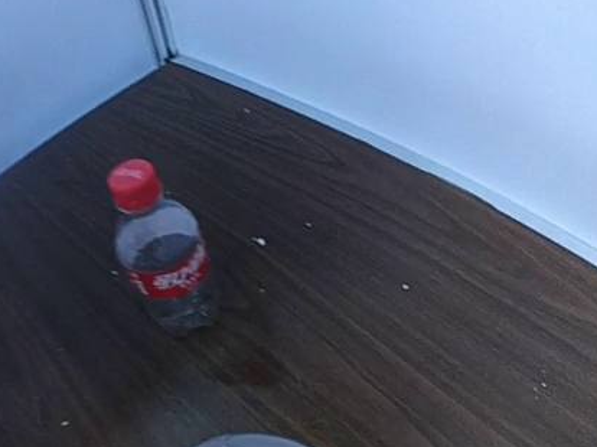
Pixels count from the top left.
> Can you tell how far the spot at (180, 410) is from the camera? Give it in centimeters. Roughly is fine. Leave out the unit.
35
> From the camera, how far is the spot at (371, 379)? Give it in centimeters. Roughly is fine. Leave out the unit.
35
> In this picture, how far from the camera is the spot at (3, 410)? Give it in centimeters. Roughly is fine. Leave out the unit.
34
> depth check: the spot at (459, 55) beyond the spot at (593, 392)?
yes
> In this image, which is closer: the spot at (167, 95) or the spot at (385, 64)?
spot at (385, 64)
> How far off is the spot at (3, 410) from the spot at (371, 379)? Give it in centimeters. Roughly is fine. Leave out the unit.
31
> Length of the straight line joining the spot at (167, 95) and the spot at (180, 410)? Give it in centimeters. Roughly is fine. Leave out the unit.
44
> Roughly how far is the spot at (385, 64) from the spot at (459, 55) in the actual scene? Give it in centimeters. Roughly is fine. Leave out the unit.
9
